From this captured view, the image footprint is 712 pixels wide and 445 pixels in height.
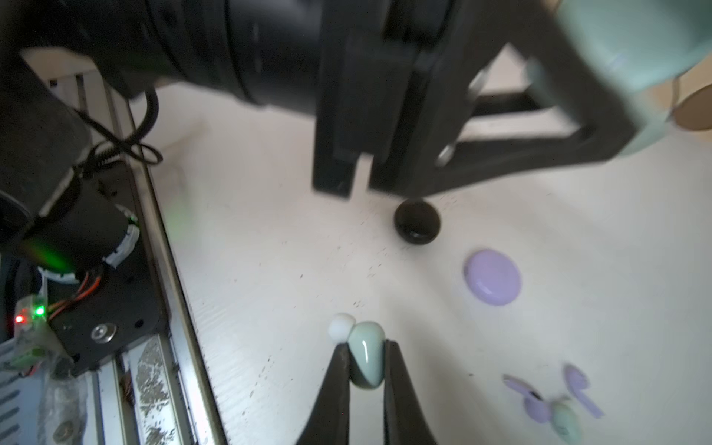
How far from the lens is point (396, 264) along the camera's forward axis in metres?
0.248

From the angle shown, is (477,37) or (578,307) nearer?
(477,37)

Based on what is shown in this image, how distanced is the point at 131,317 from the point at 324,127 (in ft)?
0.777

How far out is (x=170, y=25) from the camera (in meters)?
0.077

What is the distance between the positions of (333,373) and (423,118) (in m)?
0.075

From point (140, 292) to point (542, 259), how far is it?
1.237 feet

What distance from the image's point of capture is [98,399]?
17.6 centimetres

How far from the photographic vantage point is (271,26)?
0.244ft

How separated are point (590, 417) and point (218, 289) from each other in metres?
0.318

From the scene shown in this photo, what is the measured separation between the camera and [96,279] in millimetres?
203

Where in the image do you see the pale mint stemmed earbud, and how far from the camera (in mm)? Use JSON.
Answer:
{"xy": [368, 354], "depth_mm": 88}

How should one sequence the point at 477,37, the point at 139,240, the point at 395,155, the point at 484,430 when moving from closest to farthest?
the point at 477,37
the point at 395,155
the point at 484,430
the point at 139,240

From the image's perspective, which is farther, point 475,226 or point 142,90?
point 475,226

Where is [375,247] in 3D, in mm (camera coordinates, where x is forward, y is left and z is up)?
(257, -11, -30)

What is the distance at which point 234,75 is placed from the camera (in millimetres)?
82

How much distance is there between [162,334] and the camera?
20.3 cm

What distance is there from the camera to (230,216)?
0.265 metres

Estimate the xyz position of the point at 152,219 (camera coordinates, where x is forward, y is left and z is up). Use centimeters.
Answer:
(25.5, 21.8, -0.4)
